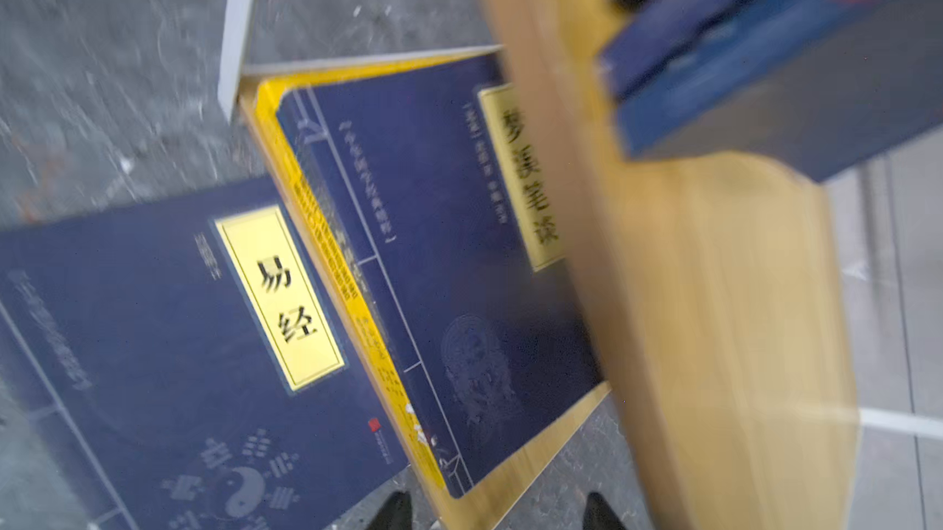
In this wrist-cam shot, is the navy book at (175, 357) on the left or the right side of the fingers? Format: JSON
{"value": "left"}
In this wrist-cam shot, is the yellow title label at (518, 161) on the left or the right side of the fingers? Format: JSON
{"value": "right"}
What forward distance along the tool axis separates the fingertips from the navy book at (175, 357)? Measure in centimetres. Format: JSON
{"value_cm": 8.8}
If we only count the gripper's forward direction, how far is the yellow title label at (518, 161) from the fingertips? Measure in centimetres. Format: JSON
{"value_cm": 14.5}
